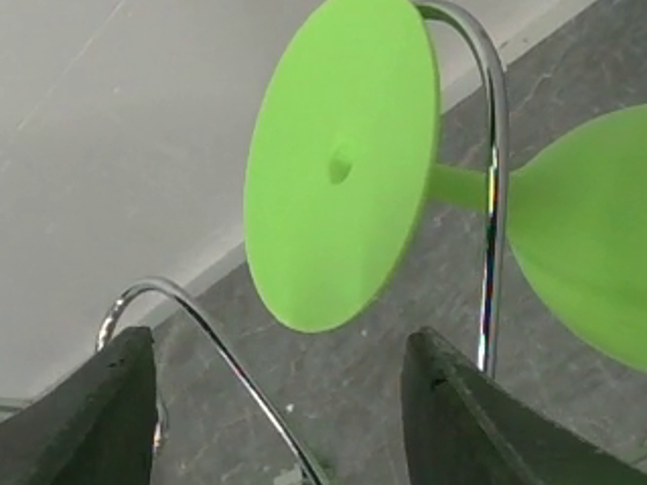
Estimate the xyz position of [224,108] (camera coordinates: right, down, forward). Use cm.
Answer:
(-7.5, -10.0, 65.4)

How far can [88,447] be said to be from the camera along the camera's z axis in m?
0.094

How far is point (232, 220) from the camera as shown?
792mm

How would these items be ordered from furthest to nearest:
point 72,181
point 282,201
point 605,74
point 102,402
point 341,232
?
point 72,181, point 605,74, point 282,201, point 341,232, point 102,402

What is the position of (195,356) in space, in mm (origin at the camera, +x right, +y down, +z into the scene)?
(-121, 107, 824)

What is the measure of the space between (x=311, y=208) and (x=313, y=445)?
1.681 ft

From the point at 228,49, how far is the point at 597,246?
42.6 centimetres

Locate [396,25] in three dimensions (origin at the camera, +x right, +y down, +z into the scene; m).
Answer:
(0.014, -0.043, 0.176)

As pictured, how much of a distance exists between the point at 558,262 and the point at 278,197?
0.236 ft

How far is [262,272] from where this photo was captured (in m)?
0.204

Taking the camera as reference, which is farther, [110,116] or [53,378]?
[53,378]

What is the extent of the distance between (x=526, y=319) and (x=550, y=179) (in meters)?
0.345

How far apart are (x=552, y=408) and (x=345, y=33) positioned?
1.273 feet

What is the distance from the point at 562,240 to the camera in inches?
8.63

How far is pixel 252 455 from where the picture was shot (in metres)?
0.730

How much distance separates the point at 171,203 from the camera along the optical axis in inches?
29.63

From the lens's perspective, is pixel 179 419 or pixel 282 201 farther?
pixel 179 419

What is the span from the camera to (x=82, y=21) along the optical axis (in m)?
0.556

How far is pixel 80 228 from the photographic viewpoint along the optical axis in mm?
767

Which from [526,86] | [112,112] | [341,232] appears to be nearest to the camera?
[341,232]

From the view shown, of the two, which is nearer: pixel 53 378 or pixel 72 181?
pixel 72 181

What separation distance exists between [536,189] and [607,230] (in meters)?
0.020

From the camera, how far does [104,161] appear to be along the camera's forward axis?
0.689m
